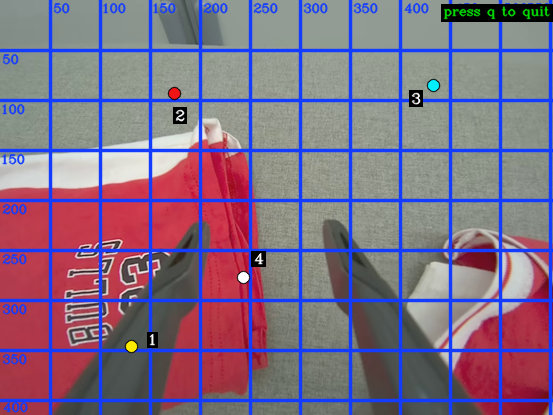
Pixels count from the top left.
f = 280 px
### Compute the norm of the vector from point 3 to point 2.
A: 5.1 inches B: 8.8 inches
B

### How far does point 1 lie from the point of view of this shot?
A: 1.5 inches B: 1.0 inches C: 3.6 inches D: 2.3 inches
D

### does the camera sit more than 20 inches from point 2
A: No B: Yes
A

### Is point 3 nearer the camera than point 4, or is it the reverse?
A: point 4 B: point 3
A

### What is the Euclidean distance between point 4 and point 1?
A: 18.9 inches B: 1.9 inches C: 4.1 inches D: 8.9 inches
C

